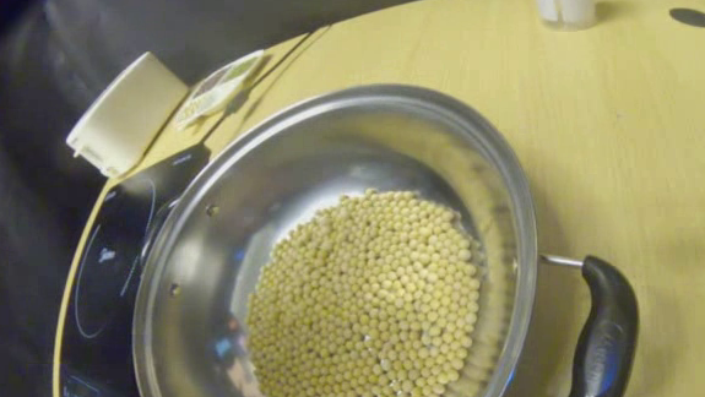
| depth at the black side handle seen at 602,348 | 10.2 cm |
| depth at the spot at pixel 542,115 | 28.6 cm |
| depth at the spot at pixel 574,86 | 29.2 cm |
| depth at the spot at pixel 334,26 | 62.4 cm |
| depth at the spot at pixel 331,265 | 27.4 cm |
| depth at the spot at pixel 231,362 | 27.3 cm |
